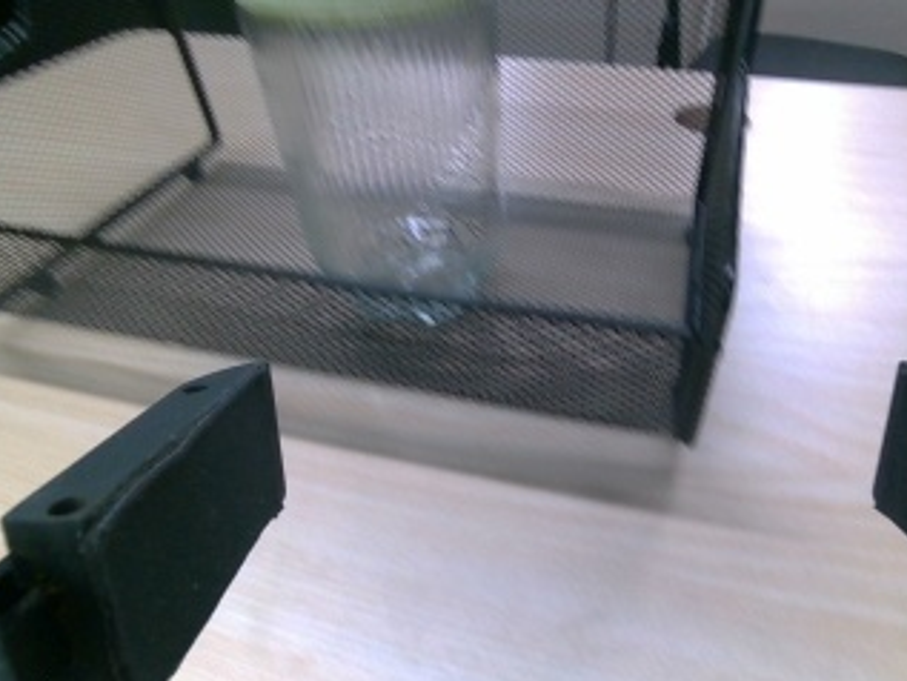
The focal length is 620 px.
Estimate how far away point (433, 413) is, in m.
0.232
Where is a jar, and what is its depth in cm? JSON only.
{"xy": [387, 158], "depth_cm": 19.2}
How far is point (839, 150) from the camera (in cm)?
37.9
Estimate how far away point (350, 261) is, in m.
0.220
